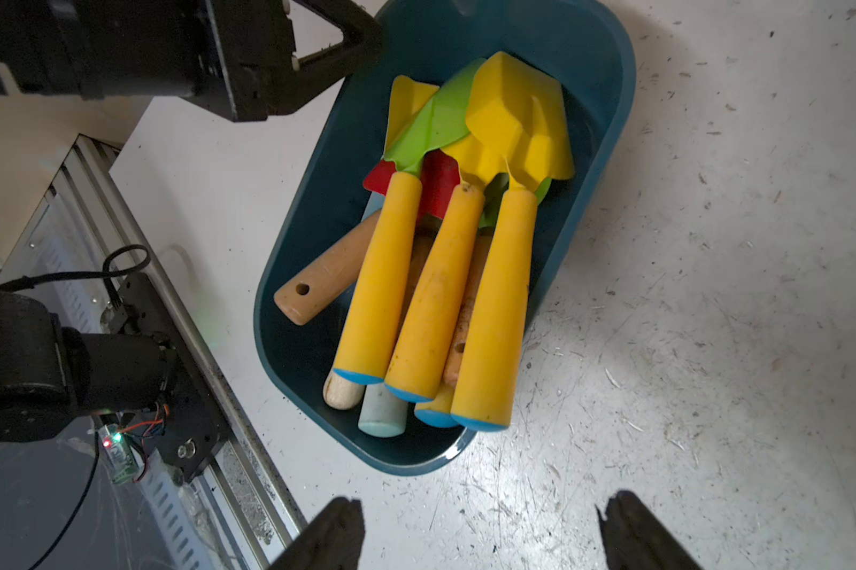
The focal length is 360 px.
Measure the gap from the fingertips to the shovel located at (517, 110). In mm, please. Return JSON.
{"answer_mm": 173}

